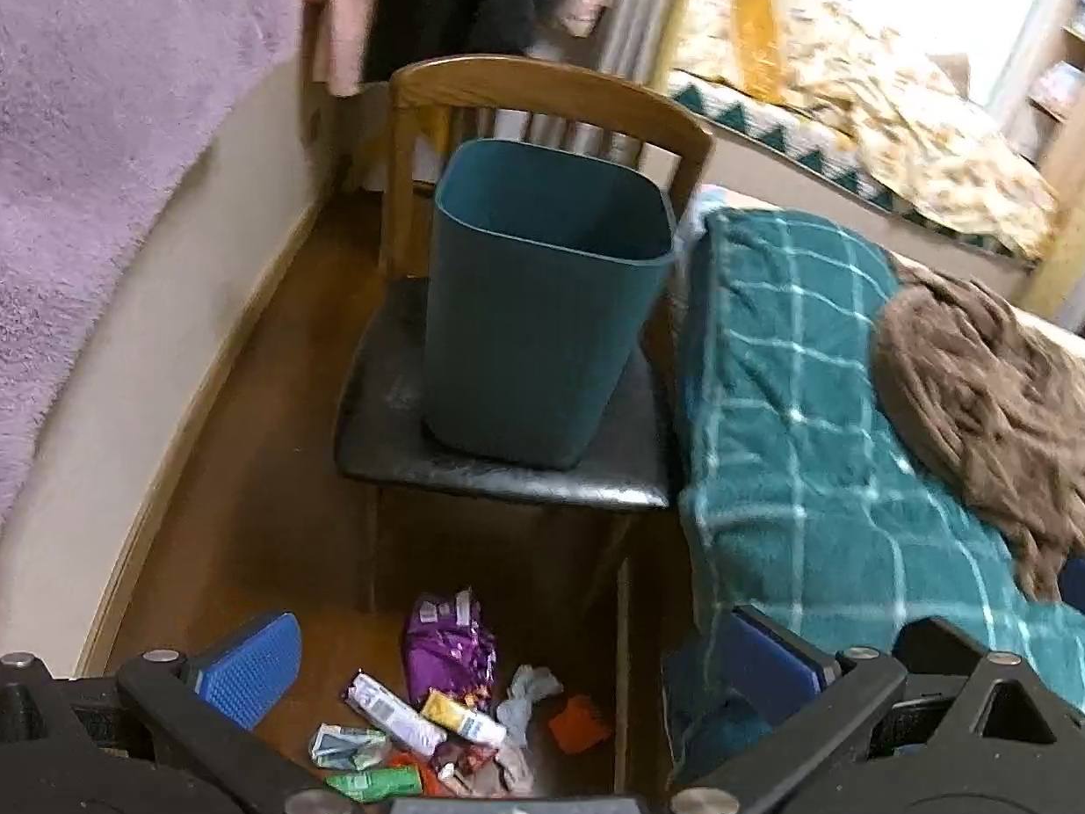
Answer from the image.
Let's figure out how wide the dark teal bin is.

20.6 centimetres

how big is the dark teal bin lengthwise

35.3 centimetres

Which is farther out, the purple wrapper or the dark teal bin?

The purple wrapper

